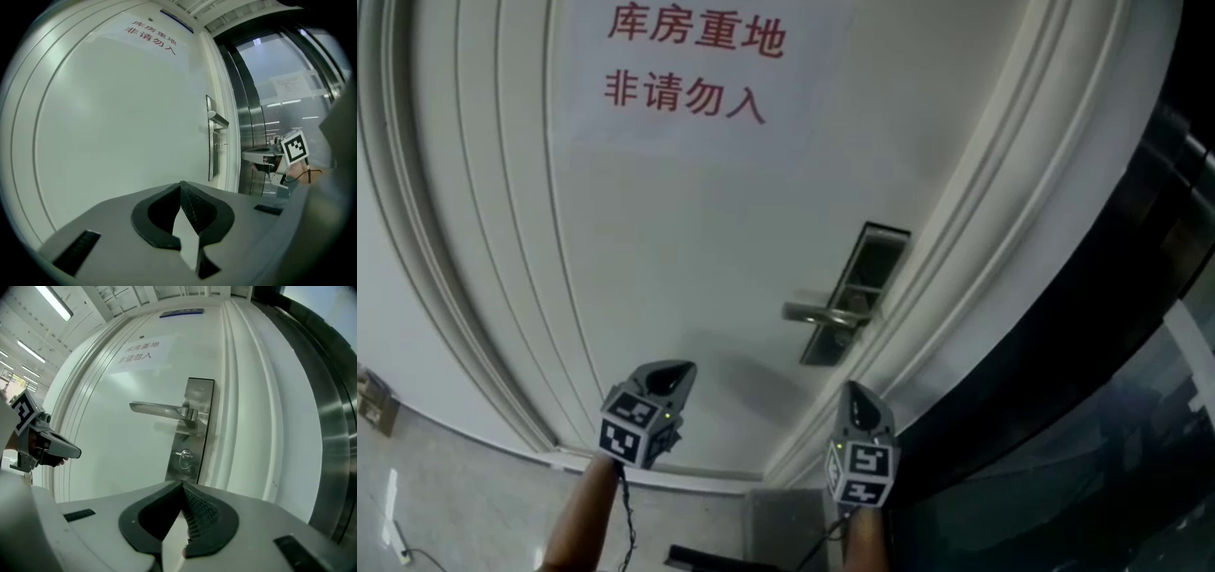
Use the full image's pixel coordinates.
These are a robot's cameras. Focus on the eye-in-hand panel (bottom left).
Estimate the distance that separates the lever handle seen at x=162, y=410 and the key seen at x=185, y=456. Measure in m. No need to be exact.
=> They're about 0.10 m apart.
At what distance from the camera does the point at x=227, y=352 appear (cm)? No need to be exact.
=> Depth: 23 cm.
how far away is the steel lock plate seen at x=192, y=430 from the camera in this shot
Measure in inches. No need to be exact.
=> 8 in from the camera.
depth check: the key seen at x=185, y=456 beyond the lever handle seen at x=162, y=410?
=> Yes.
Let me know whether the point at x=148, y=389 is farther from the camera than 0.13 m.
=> Yes.
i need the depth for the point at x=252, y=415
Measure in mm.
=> I'd say 157 mm.
